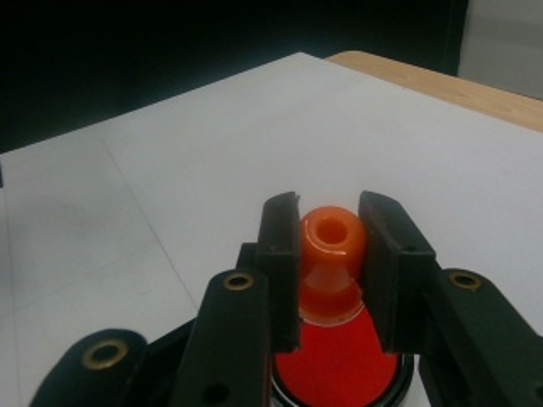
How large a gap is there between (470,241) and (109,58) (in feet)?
1.62

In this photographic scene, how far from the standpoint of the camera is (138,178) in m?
0.33

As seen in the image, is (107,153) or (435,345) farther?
(107,153)

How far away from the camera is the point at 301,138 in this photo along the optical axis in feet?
1.13

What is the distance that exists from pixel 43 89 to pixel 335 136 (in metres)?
0.37

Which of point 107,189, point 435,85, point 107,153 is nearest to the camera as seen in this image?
point 107,189

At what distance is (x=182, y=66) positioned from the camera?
57.0 cm

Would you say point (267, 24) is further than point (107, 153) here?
Yes

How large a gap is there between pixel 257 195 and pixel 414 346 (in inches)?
8.61

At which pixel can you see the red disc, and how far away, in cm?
[336,370], 15.9 cm

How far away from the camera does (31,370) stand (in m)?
0.20

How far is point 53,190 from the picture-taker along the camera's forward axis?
33.8cm

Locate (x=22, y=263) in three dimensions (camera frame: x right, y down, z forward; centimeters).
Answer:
(-17.3, 4.2, 26.8)

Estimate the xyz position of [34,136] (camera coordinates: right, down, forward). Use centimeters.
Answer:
(-29.2, -8.3, 47.4)

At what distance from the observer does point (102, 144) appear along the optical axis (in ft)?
1.29

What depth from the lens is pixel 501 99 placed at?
1.256 feet

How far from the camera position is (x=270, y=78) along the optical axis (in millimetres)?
467

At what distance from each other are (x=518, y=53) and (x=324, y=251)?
166.7 centimetres
